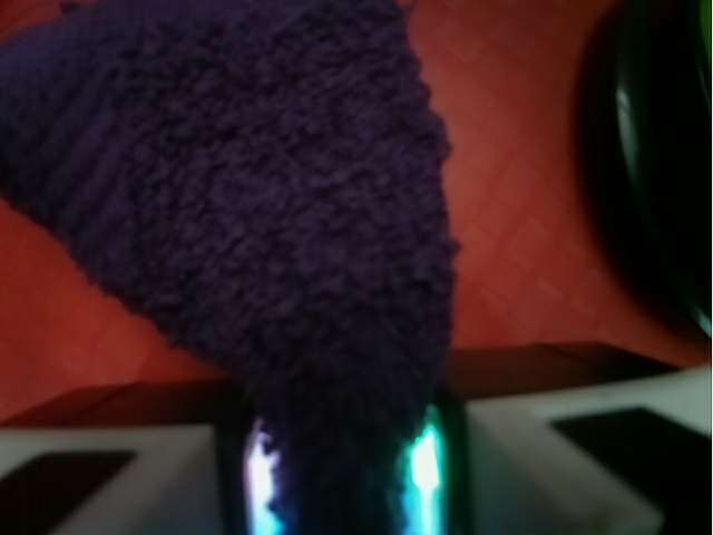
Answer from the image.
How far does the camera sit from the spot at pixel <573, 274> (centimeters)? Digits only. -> 6.8
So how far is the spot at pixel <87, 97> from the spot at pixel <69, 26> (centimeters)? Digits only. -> 1.3
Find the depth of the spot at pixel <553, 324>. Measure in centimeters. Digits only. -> 6.7
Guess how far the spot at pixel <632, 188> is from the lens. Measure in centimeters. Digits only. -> 6.0
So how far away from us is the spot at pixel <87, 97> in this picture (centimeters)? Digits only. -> 5.5
